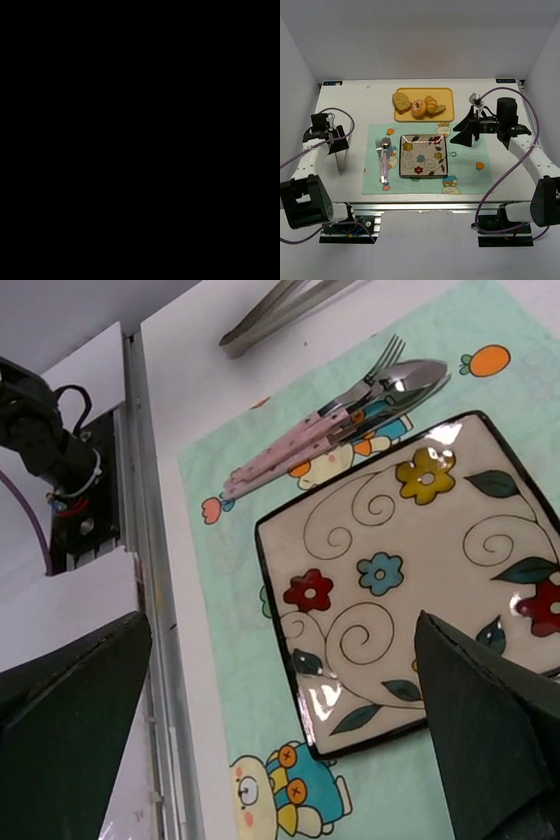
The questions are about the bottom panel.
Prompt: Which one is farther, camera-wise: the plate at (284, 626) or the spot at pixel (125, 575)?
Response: the spot at pixel (125, 575)

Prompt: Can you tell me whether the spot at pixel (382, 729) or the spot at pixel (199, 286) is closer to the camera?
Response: the spot at pixel (382, 729)

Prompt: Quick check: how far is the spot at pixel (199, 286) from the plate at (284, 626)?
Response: 55.7 cm

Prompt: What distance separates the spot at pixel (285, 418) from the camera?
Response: 50.5 cm

